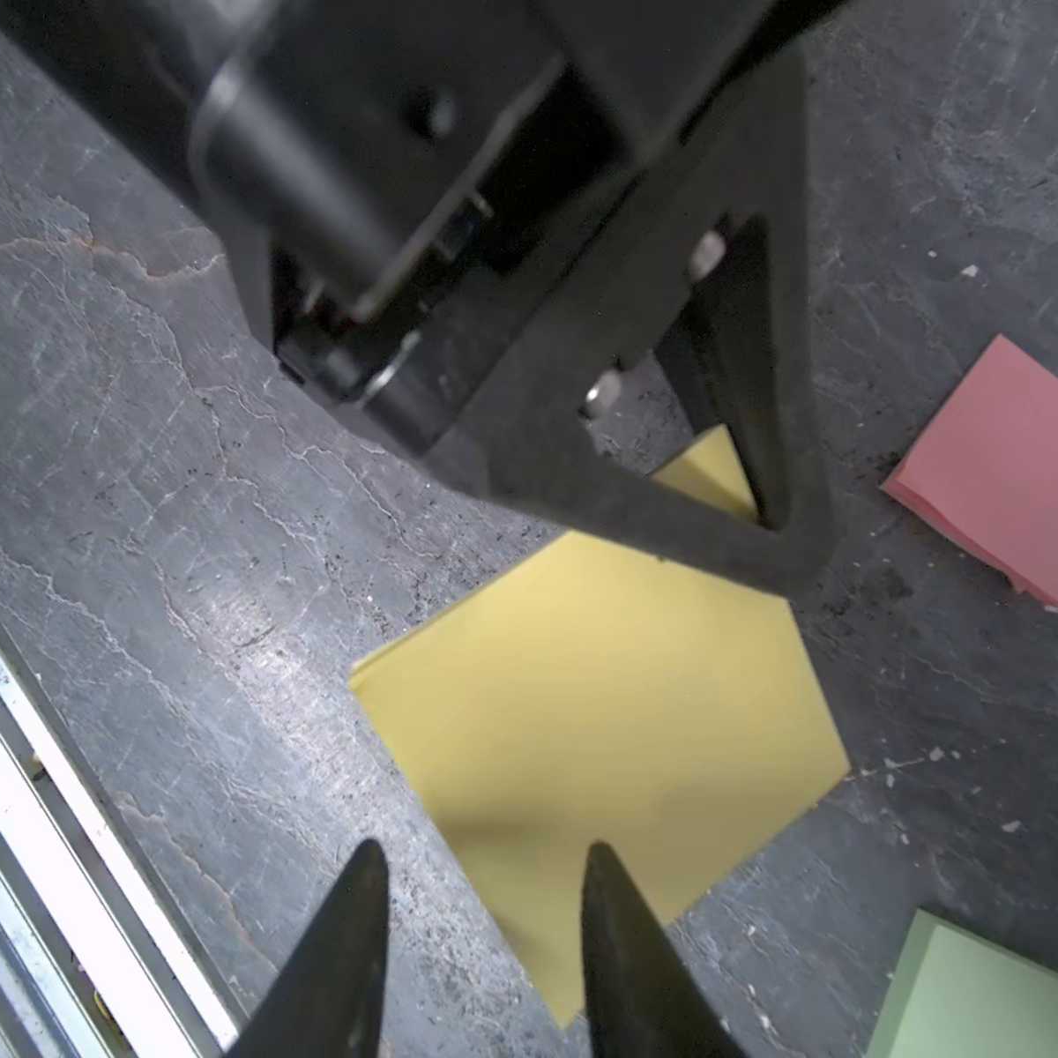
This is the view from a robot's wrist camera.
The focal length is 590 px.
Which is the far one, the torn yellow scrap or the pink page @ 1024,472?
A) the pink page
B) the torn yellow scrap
A)
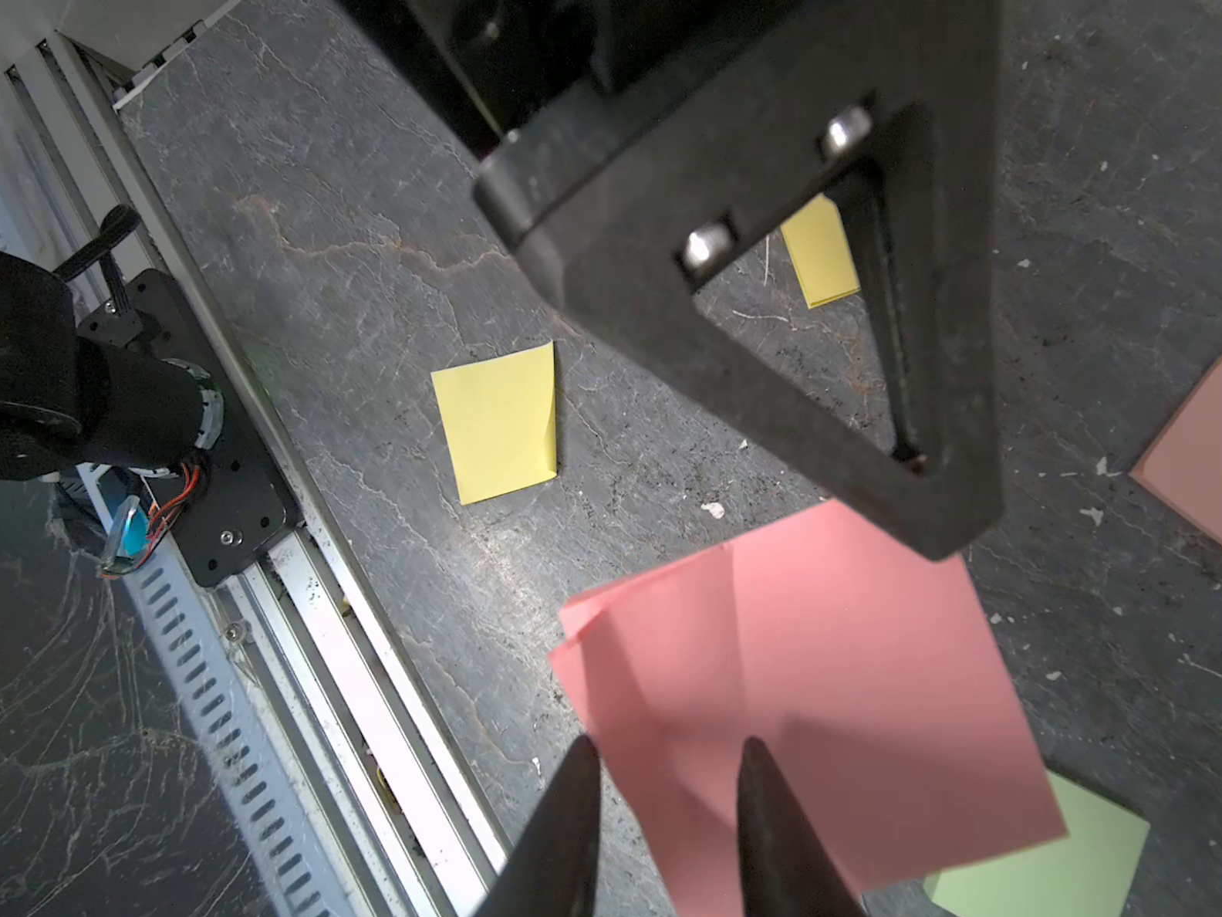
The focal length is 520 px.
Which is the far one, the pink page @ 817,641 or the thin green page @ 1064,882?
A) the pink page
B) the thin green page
B)
